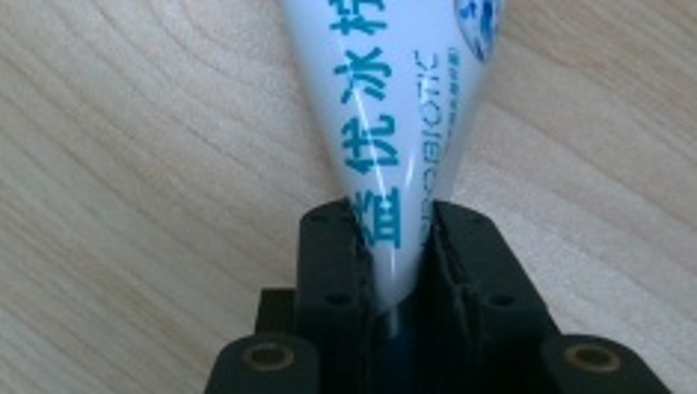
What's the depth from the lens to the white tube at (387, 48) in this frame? About 8.3 centimeters.
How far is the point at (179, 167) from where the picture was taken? About 12.5 centimeters.
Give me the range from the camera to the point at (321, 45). About 8.3 centimeters.
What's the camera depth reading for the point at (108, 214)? About 12.4 centimeters.
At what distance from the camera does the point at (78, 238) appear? About 12.4 centimeters.
